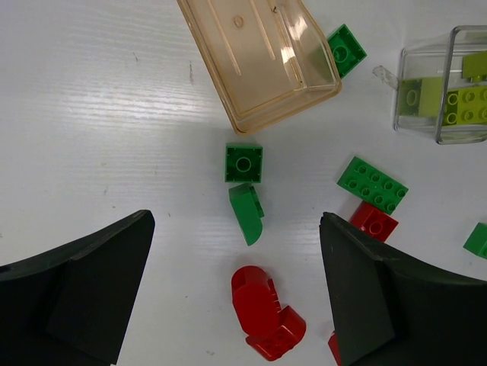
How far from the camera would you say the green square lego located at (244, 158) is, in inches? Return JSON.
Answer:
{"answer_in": 10.0}
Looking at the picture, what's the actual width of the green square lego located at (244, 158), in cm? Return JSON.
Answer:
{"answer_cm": 3.1}
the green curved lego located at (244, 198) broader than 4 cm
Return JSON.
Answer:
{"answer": false}
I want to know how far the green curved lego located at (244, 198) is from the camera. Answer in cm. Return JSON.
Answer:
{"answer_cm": 25.4}
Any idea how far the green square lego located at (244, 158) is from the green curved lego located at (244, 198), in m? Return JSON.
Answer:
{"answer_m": 0.034}
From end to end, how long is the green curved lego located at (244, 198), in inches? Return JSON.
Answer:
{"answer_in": 2.0}
